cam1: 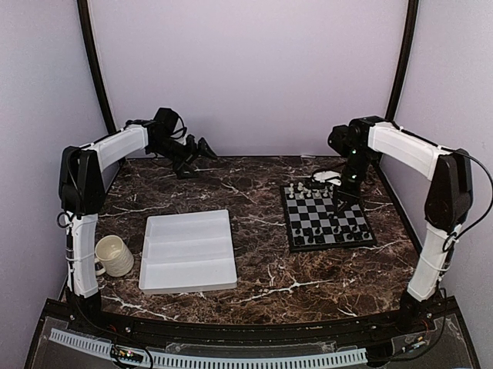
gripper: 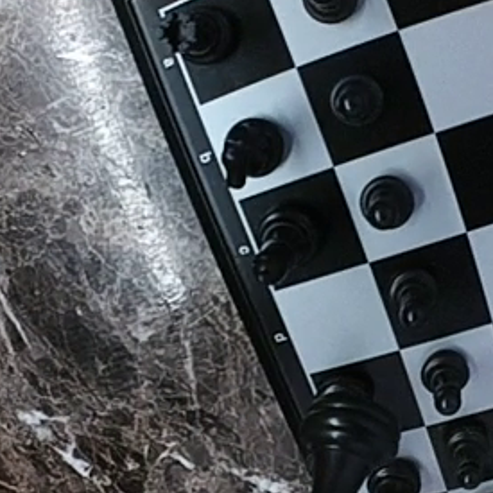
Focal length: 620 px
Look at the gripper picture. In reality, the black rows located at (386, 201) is 1.6 cm wide.
